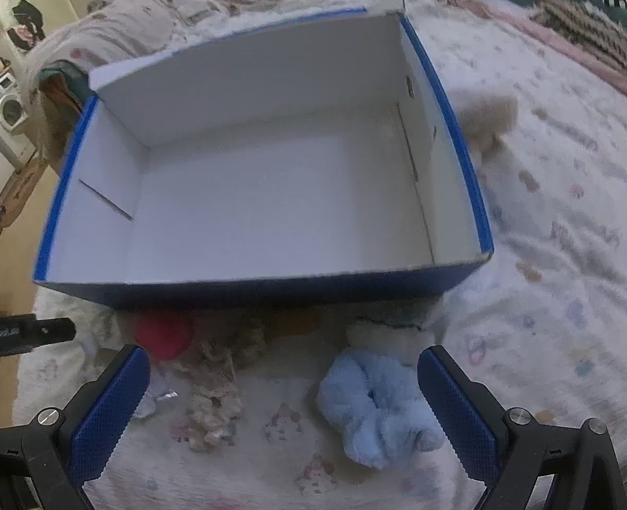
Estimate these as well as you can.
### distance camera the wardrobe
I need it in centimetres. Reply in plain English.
I can't tell, because I don't see any wardrobe.

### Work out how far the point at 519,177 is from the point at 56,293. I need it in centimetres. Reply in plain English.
A string stretched from the point at 519,177 to the point at 56,293 would measure 58.5 centimeters.

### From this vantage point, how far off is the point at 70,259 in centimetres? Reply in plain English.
From where the picture was taken, the point at 70,259 is about 23.8 centimeters away.

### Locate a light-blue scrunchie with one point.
374,409

